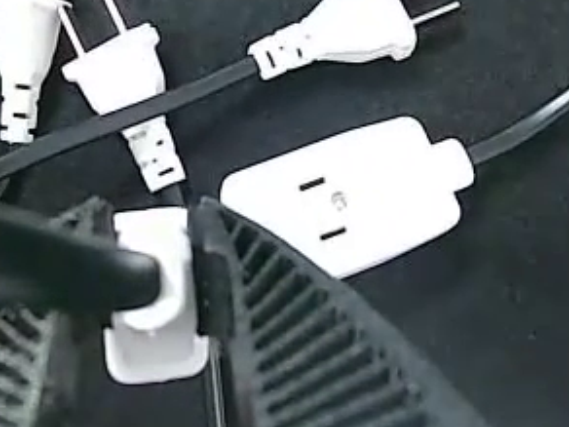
Let me know the depth of the spot at pixel x=538, y=184.
Answer: 0.221 m
Give me the direct distance from the spot at pixel x=43, y=153 to the spot at pixel x=174, y=143.
Answer: 0.034 m
What's the camera depth reading for the spot at pixel x=174, y=143?
Answer: 0.221 m
How much distance separates the camera from the spot at pixel x=59, y=24?
Answer: 0.220 m
So how far is the spot at pixel x=59, y=24 from the spot at pixel x=162, y=121?
Answer: 0.038 m
